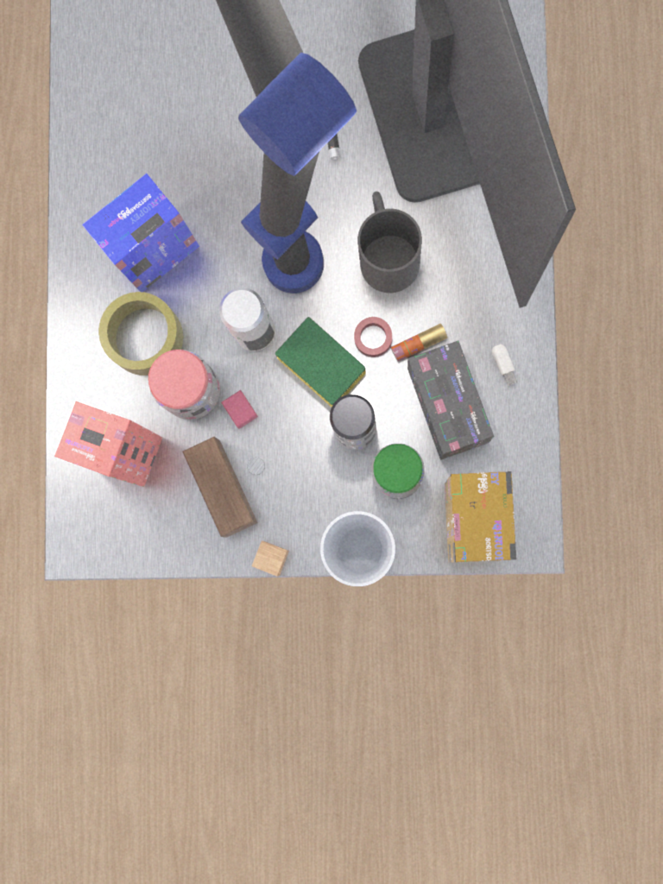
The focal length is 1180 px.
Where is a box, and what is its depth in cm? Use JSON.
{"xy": [108, 444], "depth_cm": 131.6}
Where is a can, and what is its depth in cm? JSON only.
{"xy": [353, 421], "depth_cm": 135.7}
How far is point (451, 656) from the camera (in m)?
2.136
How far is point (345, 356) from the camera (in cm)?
146.2
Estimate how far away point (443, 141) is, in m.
1.513
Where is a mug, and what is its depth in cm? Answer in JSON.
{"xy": [389, 248], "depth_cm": 150.8}
